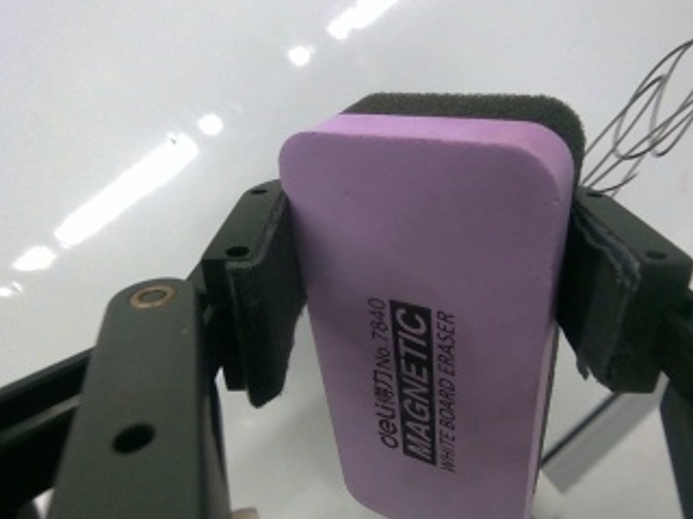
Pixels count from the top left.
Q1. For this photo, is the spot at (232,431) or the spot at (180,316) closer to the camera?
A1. the spot at (180,316)

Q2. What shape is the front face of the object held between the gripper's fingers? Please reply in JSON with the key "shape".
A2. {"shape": "rounded rectangle"}

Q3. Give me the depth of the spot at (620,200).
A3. ~162 millimetres

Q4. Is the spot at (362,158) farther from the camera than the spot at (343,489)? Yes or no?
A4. no

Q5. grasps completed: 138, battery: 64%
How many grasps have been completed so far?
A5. So far, 138 grasps have been completed.

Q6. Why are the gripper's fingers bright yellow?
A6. The gripper's fingers aren't yellow; they are black or dark grey.

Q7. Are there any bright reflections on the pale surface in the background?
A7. Yes, several glossy white glares.

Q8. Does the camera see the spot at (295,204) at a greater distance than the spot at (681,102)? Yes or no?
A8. no

